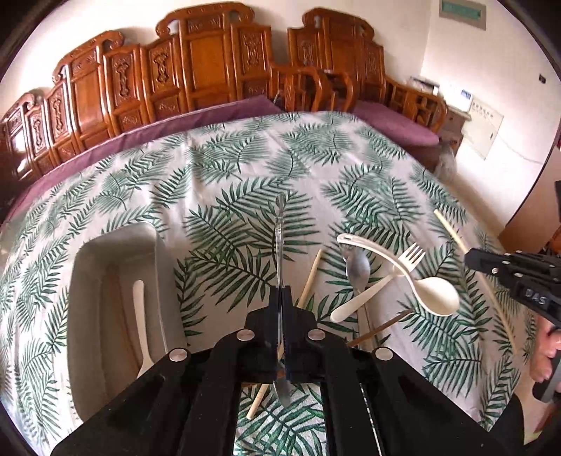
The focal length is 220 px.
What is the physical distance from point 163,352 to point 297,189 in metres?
0.278

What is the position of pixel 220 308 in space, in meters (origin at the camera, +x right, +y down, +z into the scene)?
(-0.060, 0.070, 0.202)

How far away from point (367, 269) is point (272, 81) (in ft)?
3.681

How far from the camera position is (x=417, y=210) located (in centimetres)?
30.6

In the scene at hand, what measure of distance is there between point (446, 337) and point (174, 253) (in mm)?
343

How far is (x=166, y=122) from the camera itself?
0.811 metres

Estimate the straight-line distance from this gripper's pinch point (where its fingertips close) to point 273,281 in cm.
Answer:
9.4

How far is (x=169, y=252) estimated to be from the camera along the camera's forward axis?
241 millimetres

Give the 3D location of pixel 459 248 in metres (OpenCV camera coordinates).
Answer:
(0.288, 0.015, 0.258)

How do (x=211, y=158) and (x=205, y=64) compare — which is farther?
(x=205, y=64)

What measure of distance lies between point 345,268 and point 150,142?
533 mm

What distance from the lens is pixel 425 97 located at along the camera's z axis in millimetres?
828

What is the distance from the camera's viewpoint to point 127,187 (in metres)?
0.325

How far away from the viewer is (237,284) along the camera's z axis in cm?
22.0

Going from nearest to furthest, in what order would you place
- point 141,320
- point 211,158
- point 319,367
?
point 319,367 < point 141,320 < point 211,158

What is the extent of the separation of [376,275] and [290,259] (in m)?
0.103

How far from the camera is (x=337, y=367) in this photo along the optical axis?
0.061 meters

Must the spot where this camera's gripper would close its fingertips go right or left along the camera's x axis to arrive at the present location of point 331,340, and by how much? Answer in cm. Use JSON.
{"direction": "right", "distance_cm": 2.0}

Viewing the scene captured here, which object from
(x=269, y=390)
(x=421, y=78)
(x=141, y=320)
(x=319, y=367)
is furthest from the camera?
(x=421, y=78)

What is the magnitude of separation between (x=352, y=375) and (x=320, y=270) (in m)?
0.179

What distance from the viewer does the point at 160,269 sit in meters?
0.172

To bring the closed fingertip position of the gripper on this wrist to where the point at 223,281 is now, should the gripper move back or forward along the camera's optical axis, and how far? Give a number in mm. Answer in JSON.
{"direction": "forward", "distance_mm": 91}

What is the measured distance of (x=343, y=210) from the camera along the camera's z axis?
29.5 centimetres

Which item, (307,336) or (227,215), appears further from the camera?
(227,215)

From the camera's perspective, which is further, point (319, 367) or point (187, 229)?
point (187, 229)

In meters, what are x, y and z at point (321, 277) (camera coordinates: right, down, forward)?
(0.045, 0.042, 0.228)

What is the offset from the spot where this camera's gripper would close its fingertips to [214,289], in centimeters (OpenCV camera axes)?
(-6.8, 1.8, 8.5)
